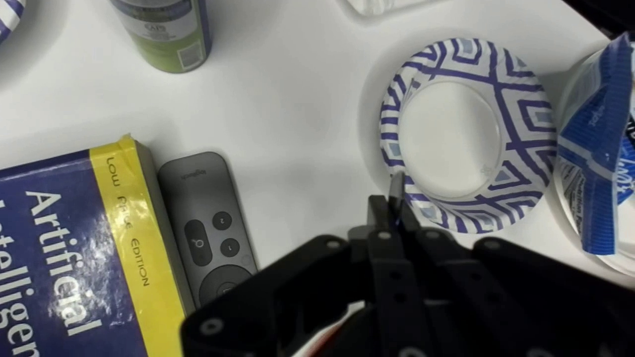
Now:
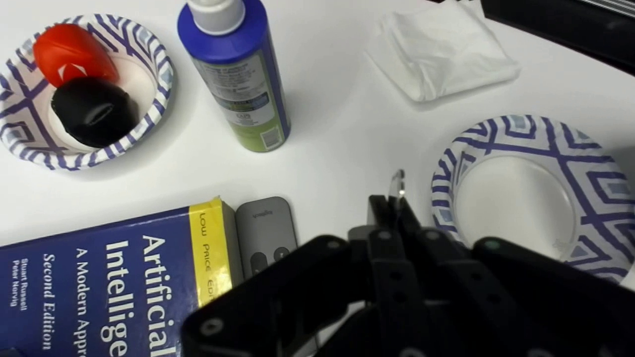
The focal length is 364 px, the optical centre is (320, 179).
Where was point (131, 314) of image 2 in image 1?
[29, 291]
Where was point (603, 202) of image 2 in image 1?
[528, 129]
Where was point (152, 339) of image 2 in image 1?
[66, 316]
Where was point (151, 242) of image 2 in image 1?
[40, 199]
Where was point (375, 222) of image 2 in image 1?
on the gripper
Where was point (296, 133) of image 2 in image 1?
[221, 48]
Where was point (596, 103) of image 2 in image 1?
[528, 27]
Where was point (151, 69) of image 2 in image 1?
out of view
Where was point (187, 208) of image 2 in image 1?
[87, 152]
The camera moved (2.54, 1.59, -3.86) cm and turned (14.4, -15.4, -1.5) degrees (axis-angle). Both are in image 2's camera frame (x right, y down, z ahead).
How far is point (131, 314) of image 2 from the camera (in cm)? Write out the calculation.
Match in image 1: (29, 291)
Lens distortion: small
Corrected for the turn = (29, 291) rotated by (-14.4, 15.4, 1.5) degrees = (140, 367)
Shift in y = 367 - 314 = 53 px
Pixels from centre = 367 - 179 = 188 px
Depth = (focal length * move down - pixels from centre * move ahead) / shift = (364 * 1.59 - 188 * (-3.86)) / 53 = (578.76 - (-725.68)) / 53 = 1304.44 / 53 = 24.6 cm
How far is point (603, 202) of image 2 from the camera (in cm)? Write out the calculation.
Match in image 1: (528, 129)
Lens distortion: small
Corrected for the turn = (528, 129) rotated by (-14.4, 15.4, 1.5) degrees = (686, 229)
Shift in x = 686 - 603 = 83 px
Pixels from centre = 686 - 320 = 366 px
Depth = (focal length * move right - pixels from centre * move ahead) / shift = (364 * 2.54 - 366 * (-3.86)) / 83 = (924.56 - (-1412.76)) / 83 = 2337.32 / 83 = 28.2 cm
